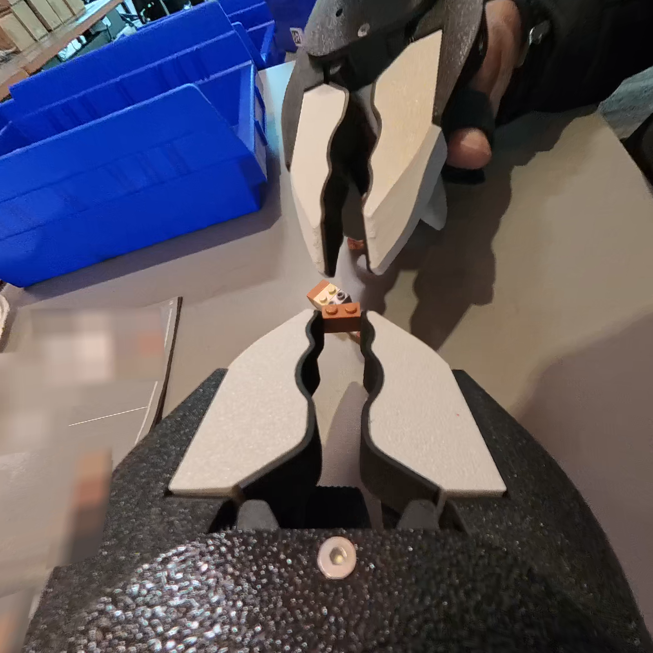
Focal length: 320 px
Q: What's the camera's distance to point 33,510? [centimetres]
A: approx. 18.2 cm
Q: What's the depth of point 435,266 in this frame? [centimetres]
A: approx. 20.7 cm
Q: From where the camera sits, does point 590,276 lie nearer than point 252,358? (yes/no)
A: no
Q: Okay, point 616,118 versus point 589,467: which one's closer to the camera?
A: point 589,467
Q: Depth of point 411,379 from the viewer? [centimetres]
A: approx. 8.8 cm
